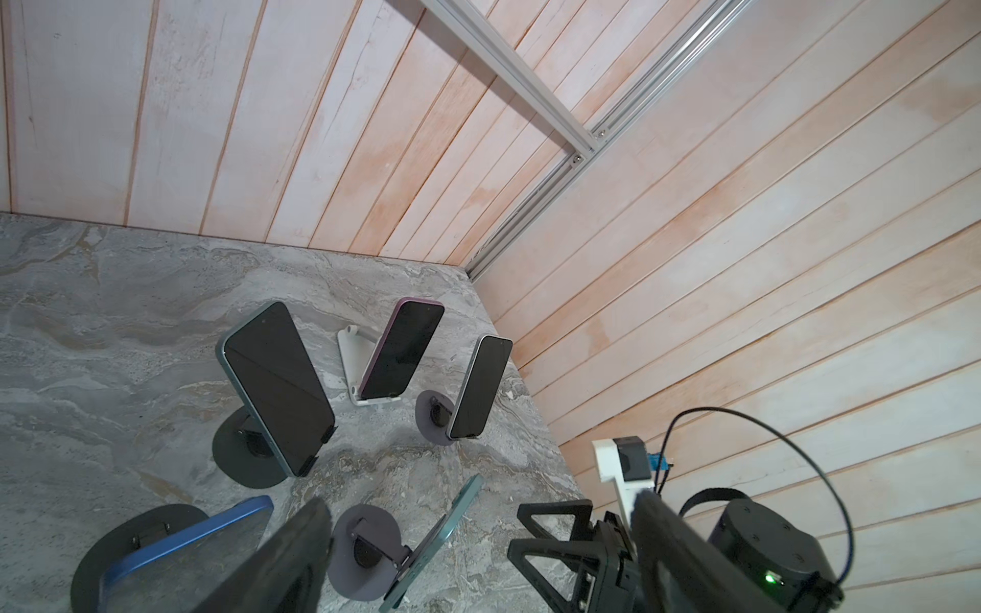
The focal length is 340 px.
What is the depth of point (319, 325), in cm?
48.7
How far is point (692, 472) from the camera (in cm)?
64.1
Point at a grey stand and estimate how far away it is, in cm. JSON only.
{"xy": [434, 407], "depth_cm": 54.2}
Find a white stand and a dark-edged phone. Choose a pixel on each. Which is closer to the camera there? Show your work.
White stand: pixel (355, 339), depth ≈ 50.2 cm
Dark-edged phone: pixel (417, 313), depth ≈ 42.1 cm
Comparison: 42.1 < 50.2
Answer: dark-edged phone
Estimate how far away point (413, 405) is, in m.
0.52
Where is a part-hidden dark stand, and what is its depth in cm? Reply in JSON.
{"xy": [165, 520], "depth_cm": 28.4}
